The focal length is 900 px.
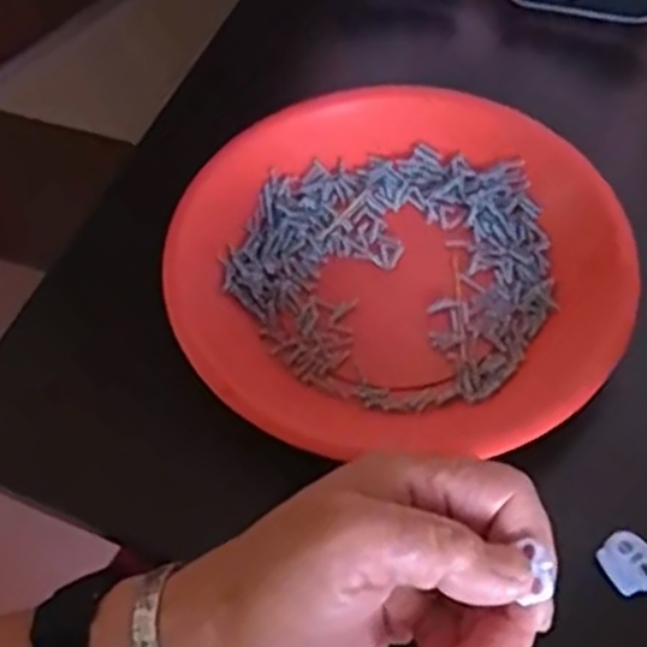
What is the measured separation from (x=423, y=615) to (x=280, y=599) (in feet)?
0.232

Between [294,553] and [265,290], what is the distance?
16.1cm

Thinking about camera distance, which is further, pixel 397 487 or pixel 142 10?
pixel 142 10

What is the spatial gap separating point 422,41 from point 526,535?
341 millimetres

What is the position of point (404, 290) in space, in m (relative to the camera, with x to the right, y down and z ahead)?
(0.036, -0.015, 0.402)

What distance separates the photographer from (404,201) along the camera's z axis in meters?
0.429

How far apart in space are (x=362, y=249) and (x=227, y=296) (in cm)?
6.7

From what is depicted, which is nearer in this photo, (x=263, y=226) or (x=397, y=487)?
(x=397, y=487)

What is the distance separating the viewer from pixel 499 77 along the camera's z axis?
54.1 centimetres

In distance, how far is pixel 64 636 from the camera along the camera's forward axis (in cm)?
28.9

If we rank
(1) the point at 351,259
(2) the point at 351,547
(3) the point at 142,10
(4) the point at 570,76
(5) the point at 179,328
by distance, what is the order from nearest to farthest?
(2) the point at 351,547 < (5) the point at 179,328 < (1) the point at 351,259 < (4) the point at 570,76 < (3) the point at 142,10

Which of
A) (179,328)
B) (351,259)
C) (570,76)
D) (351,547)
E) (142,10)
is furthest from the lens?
(142,10)

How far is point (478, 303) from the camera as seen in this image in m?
0.396

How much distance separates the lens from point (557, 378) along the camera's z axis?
14.37 inches

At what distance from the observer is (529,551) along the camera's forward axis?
277mm

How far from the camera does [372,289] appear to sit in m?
0.403

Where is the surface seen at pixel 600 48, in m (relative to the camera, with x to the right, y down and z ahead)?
(0.157, -0.156, 0.514)

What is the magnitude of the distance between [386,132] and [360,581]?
250 millimetres

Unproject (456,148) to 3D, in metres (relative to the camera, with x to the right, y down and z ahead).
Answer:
(0.064, -0.085, 0.436)

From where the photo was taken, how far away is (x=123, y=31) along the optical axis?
1.735 meters

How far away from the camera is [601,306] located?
0.378 metres

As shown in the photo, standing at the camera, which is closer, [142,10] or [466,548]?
[466,548]

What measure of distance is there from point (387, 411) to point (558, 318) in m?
0.086
